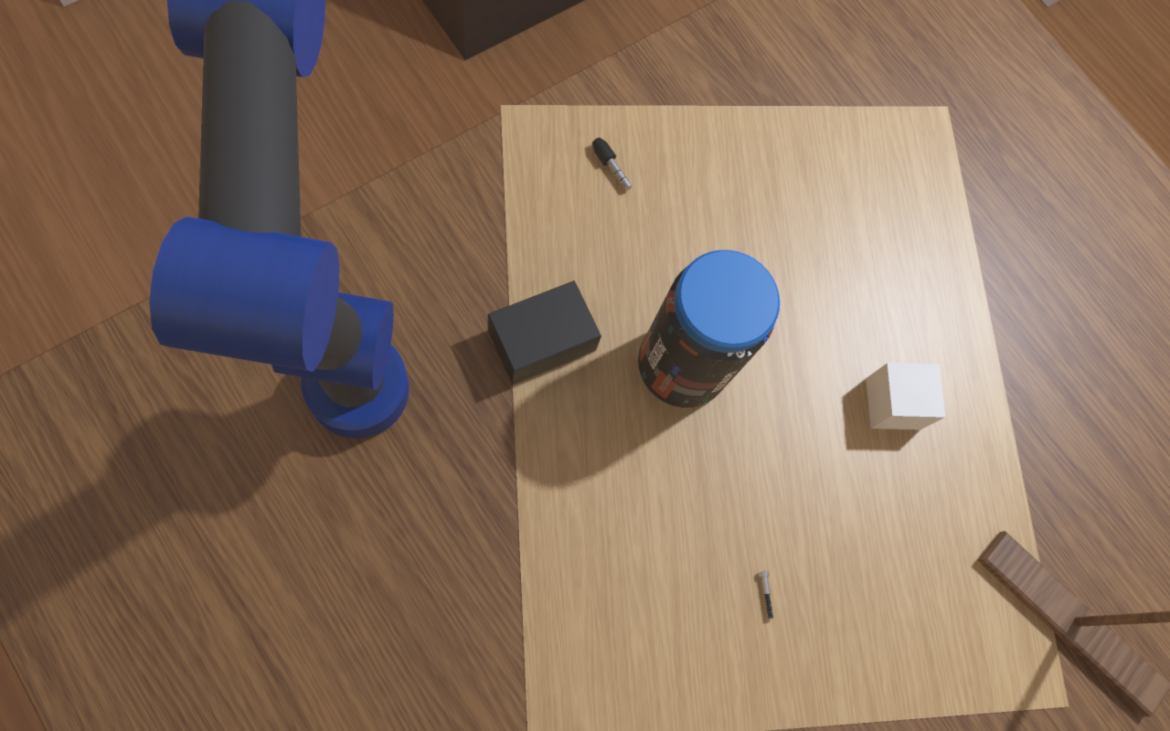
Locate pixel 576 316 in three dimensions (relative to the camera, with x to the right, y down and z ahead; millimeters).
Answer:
(-6, -36, 694)

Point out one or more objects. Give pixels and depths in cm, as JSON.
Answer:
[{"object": "bolt", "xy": [766, 592], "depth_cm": 67.9}, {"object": "box", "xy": [543, 332], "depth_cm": 68.7}]

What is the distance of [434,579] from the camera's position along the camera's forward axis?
663 millimetres

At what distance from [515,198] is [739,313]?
251 mm

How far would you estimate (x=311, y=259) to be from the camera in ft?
1.248

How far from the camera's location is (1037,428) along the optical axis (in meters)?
0.747

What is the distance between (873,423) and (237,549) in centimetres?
48.2

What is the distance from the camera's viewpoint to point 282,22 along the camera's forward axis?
454 mm

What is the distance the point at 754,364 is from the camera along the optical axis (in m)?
0.737

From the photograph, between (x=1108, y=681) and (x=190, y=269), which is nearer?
(x=190, y=269)

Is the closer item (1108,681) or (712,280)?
(712,280)

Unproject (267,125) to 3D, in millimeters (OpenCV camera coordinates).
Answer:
(-143, -108, 421)

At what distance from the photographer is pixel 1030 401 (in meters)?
0.754

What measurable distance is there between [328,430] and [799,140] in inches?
18.13

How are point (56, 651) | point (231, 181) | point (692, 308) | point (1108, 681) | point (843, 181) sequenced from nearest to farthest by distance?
point (231, 181), point (692, 308), point (56, 651), point (1108, 681), point (843, 181)

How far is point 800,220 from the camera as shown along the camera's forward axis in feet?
2.558

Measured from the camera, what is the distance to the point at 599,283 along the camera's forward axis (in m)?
0.743

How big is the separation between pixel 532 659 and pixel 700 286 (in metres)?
0.286
